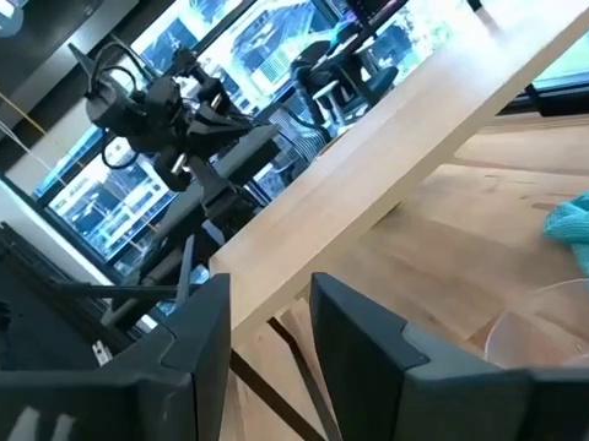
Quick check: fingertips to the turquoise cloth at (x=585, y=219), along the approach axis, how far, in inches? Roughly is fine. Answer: 6in
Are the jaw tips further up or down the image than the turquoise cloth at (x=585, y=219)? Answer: Down
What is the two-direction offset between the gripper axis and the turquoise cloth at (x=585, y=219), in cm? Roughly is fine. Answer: Right 23cm, then down 4cm
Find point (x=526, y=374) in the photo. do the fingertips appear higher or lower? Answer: Higher
